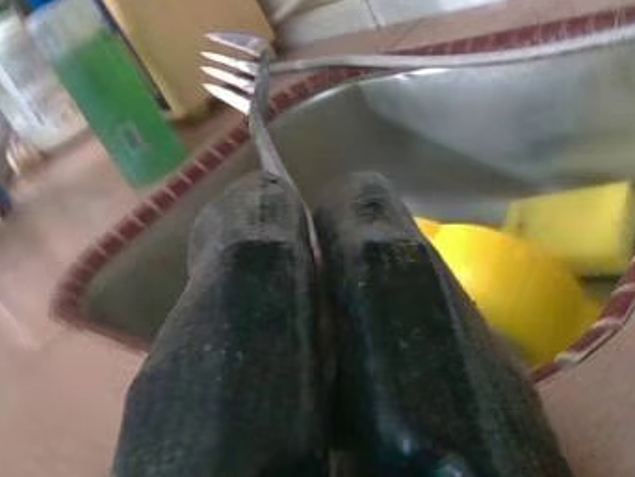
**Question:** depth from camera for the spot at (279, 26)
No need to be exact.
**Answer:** Around 777 mm.

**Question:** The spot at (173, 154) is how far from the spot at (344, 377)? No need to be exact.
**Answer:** It's about 590 mm.

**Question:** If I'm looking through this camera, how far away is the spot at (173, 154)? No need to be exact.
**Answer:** Its depth is about 637 mm.

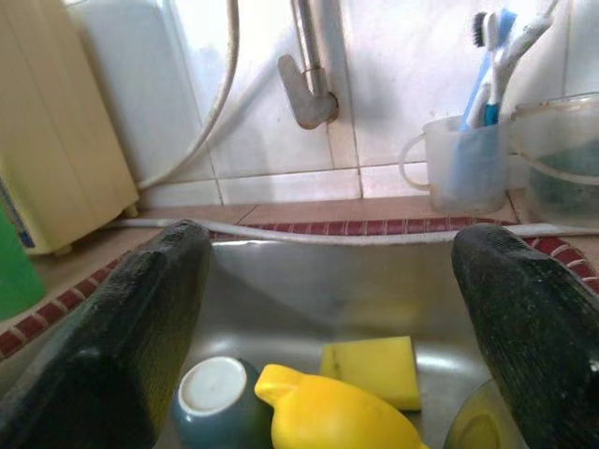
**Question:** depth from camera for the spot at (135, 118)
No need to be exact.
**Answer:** Around 490 mm.

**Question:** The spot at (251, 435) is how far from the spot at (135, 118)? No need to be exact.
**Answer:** It's about 402 mm.

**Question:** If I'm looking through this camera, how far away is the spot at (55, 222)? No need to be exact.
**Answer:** Its depth is about 390 mm.

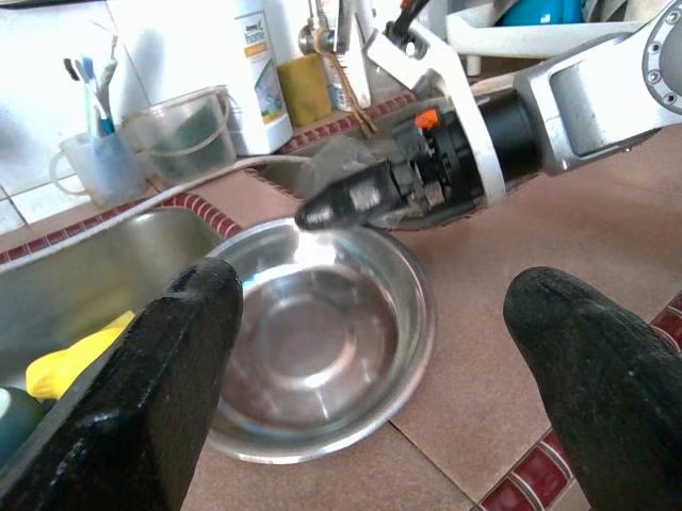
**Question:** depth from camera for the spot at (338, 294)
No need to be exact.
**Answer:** Around 266 mm.

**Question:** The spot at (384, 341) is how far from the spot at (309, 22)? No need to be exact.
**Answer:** It's about 548 mm.

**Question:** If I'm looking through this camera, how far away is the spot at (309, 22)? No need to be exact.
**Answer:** Its depth is about 626 mm.

